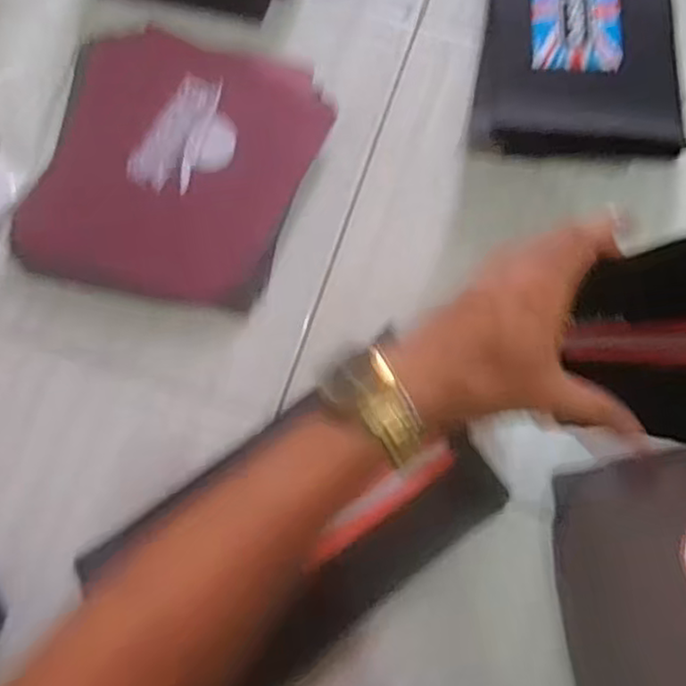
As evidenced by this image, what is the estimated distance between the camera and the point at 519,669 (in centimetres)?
56.3

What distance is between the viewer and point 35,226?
2.062 ft

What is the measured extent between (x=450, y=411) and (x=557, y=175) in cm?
35.3

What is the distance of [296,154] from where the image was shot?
619 mm

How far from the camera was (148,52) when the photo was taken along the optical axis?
24.65 inches

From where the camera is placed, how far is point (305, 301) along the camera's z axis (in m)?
0.619

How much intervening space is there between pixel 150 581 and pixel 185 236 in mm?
373

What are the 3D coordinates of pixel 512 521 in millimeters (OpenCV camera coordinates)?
(136, 135, 573)

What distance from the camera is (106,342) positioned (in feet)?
2.050

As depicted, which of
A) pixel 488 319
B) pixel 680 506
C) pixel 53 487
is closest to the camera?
pixel 488 319

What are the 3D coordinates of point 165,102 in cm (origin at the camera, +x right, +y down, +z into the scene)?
(-16.1, -22.2, 62.1)

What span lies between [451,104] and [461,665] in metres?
0.465

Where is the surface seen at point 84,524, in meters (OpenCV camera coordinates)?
(-0.200, 0.134, 0.604)

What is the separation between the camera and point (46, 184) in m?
0.633

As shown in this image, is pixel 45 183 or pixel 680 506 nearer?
pixel 680 506

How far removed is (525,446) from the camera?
0.579m

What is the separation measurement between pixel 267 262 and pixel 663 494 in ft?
1.235

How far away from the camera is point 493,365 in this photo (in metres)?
0.354

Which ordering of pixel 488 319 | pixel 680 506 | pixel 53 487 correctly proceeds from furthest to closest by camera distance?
1. pixel 53 487
2. pixel 680 506
3. pixel 488 319

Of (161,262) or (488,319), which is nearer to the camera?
(488,319)

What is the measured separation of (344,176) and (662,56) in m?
0.330

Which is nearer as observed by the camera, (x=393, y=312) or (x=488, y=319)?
(x=488, y=319)
